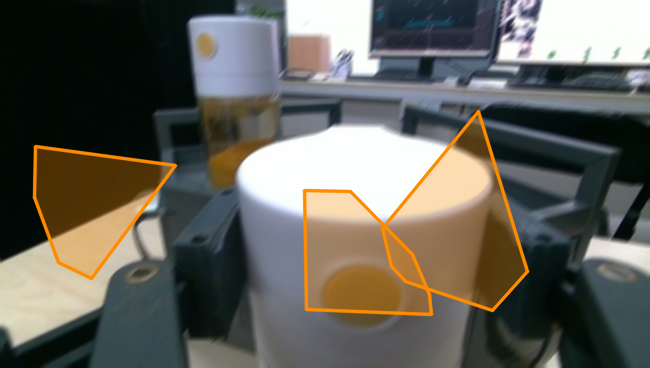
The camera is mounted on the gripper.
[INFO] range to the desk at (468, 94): 1.446 m
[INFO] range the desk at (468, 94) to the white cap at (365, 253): 1.570 m
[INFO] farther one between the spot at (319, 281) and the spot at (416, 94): the spot at (416, 94)
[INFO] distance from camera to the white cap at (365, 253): 0.060 m
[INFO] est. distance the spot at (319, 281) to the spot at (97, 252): 0.438 m
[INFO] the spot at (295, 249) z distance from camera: 0.064 m
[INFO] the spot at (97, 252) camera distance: 0.401 m
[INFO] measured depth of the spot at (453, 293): 0.071 m
